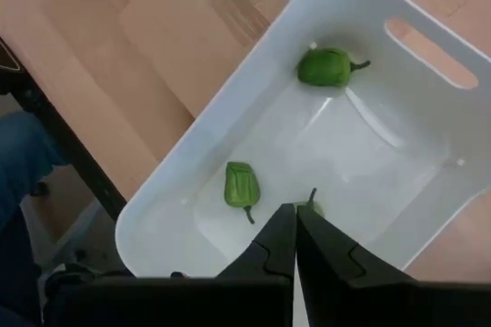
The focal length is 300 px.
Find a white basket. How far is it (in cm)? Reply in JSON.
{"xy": [402, 142], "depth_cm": 21.3}
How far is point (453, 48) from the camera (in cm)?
13.9
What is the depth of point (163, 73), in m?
0.244
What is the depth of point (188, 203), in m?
0.234
